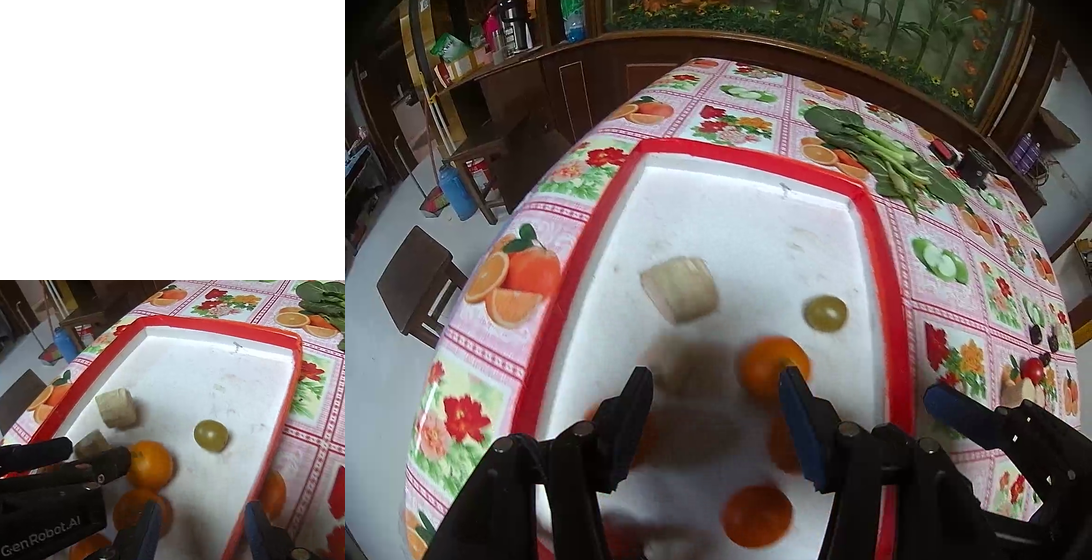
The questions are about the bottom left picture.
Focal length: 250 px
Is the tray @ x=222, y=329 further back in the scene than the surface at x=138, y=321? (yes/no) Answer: no
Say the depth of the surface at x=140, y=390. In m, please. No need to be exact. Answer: about 0.25 m
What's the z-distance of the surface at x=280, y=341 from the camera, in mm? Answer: about 221 mm
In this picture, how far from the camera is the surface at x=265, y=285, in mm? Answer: about 354 mm
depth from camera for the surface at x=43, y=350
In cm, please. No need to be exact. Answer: about 225 cm
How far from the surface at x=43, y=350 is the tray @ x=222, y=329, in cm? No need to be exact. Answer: about 252 cm
